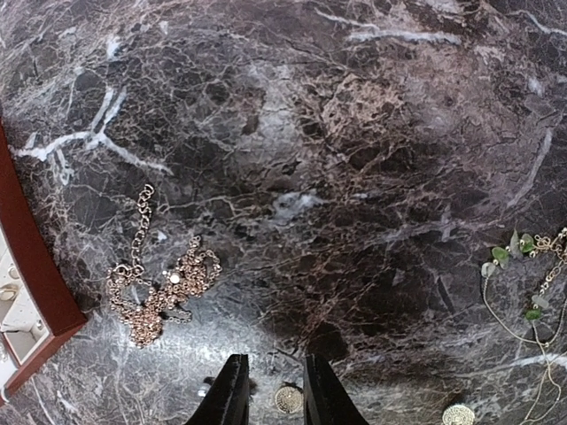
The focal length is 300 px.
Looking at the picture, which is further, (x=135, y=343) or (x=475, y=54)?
(x=135, y=343)

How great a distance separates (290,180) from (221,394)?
7.4cm

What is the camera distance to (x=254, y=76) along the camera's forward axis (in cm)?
10.9

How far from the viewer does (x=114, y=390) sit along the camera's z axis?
0.423 feet

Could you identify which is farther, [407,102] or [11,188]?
[11,188]

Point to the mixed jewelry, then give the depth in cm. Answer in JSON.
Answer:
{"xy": [143, 320], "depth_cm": 12.1}

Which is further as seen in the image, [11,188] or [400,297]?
[11,188]

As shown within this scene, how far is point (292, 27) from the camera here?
106 mm

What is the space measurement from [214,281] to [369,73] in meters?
0.099

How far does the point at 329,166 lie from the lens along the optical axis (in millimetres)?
106

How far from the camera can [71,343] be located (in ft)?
0.437

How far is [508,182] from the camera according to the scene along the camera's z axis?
9.3 centimetres

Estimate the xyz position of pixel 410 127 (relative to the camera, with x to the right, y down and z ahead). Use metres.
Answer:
(0.049, -0.031, 0.100)

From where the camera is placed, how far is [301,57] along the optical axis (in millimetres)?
106

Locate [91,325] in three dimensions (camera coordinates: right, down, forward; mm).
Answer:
(-94, 57, 129)

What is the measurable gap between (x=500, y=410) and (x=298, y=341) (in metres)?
0.108

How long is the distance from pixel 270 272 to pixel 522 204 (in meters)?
0.104

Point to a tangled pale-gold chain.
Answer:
(169, 287)

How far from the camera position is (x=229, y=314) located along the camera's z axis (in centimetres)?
11.5
